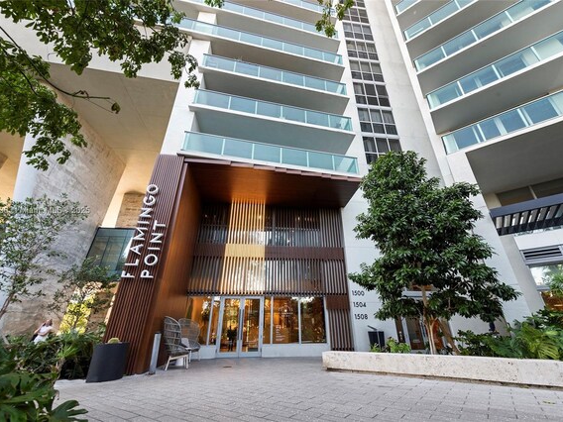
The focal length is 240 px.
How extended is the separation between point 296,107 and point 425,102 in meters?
6.62

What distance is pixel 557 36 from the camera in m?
9.60

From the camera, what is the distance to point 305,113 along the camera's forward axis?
1150 centimetres

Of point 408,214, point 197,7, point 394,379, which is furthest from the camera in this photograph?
point 197,7

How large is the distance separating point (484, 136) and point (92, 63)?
1650 cm

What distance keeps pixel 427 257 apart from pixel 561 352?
278cm

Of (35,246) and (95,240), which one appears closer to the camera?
(35,246)

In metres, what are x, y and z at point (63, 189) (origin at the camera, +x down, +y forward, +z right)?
(-0.94, 10.72, -9.71)

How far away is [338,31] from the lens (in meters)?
17.2

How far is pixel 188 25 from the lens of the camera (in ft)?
40.4

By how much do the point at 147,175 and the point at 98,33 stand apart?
14168mm

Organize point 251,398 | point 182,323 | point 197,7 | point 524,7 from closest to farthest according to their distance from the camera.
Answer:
1. point 251,398
2. point 182,323
3. point 524,7
4. point 197,7

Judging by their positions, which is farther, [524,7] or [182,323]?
[524,7]

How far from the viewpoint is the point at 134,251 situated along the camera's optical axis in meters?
7.18

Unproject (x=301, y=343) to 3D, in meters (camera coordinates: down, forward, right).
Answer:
(5.48, 9.96, 0.84)

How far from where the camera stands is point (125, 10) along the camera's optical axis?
3477mm

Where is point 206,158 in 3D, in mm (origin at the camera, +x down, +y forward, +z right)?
(-2041, 9295, -2888)

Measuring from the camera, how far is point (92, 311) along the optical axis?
9289 mm

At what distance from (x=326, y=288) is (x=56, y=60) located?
1497 centimetres

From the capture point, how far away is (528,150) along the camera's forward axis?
946 cm

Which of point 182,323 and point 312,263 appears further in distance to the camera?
point 312,263

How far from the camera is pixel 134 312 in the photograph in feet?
21.5

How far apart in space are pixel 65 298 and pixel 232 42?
1387 cm
